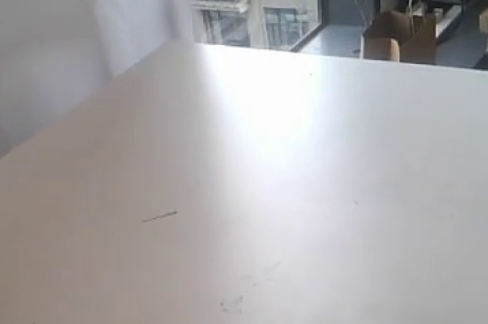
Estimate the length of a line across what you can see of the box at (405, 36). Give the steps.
True span ≈ 17.6 cm
Edge pixels: (363, 33), (437, 39)
Span in pixels = √((437 - 363)² + (39 - 33)²) = 74 px
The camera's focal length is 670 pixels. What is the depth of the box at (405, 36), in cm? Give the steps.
Depth = focal length · true span / span in pixels = 670 · 17.6 / 74 = 159.4 cm
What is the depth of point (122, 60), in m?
0.910
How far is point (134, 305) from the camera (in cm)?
52.2
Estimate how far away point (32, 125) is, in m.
0.829
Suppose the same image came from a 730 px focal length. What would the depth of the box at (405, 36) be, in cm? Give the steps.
Depth = focal length · true span / span in pixels = 730 · 17.6 / 74 = 173.6 cm
